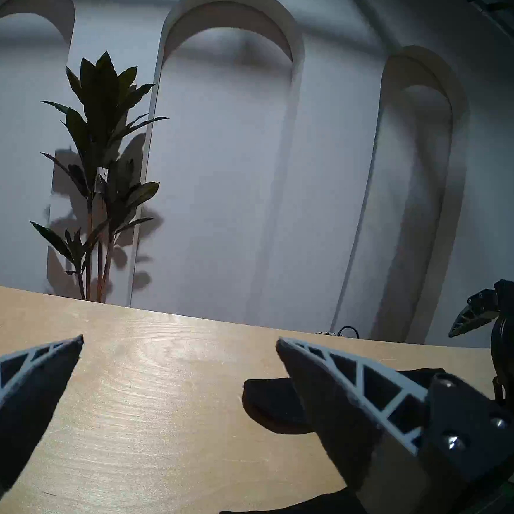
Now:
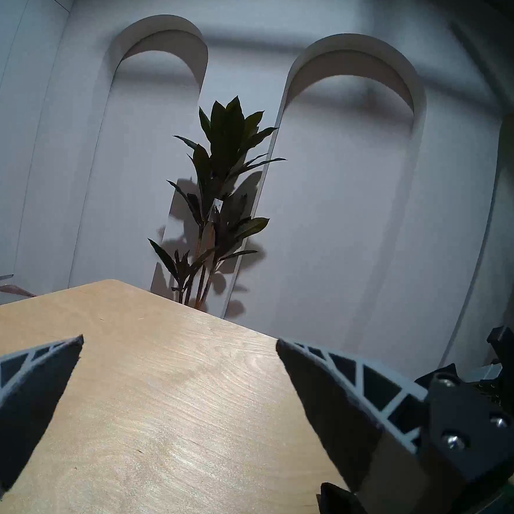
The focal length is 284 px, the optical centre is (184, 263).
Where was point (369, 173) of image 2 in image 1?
[253, 127]
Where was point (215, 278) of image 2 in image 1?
[114, 252]
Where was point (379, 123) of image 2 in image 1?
[258, 75]
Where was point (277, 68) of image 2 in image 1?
[150, 22]
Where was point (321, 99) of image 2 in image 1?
[198, 53]
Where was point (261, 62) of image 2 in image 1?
[133, 16]
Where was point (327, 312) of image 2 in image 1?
[229, 267]
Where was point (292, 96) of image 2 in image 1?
[169, 52]
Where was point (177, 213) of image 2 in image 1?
[60, 189]
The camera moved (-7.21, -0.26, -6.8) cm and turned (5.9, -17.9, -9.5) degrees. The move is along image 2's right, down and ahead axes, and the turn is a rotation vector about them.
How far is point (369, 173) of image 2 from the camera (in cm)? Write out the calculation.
In image 1: (253, 127)
Lens distortion: too large to triangulate
Depth by eye ≈ 158.2 cm
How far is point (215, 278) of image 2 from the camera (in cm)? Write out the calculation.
In image 1: (114, 252)
Lens distortion: small
With the camera's turn undone = (114, 252) rotated by (-5.9, 17.9, 9.5) degrees = (204, 277)
Shift in x = 204 - 215 = -11 px
Pixels from centre = 204 - 184 = 20 px
Depth = (focal length · move right - pixels from centre · move ahead) / shift = (284 · (-7.21) - 20 · (-6.8)) / (-11) = (-2047.64 - (-136)) / (-11) = -1911.64 / (-11) = 173.8 cm
